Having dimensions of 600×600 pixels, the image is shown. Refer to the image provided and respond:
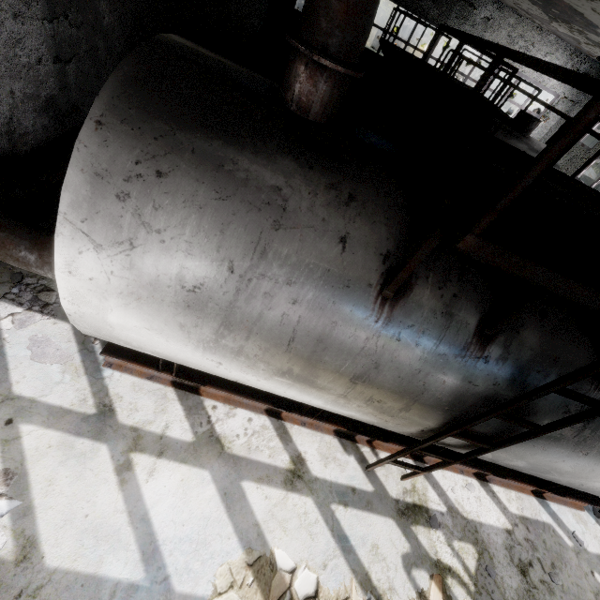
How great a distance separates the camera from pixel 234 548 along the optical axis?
3562mm

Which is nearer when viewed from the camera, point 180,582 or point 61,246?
point 61,246

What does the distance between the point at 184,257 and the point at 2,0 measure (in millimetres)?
4868

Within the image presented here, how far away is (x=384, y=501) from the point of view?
453 cm

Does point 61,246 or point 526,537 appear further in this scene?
point 526,537

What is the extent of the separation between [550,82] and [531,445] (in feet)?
75.1

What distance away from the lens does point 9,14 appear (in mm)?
4062

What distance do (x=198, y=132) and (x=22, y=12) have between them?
452 cm

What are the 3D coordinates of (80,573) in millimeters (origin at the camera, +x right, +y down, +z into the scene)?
(-2211, 2749, 3018)

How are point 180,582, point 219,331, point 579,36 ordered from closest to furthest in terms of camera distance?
point 219,331 < point 180,582 < point 579,36

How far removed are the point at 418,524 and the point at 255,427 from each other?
9.33 feet

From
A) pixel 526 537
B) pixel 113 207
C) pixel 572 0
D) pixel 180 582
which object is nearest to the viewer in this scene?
pixel 113 207

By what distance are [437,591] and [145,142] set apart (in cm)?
616

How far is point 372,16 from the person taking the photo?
235cm

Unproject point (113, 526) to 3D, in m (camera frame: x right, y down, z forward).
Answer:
(-2.06, 2.50, 3.31)

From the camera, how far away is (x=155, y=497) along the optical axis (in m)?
3.60

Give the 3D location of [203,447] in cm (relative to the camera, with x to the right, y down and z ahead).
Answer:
(-132, 202, 411)

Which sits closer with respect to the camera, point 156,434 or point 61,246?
point 61,246

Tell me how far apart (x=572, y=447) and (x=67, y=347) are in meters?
6.52

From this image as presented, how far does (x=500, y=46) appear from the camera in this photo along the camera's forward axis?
2098 mm

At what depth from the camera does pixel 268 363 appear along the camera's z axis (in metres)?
2.96

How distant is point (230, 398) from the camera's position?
15.2 feet

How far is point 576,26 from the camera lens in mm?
12219
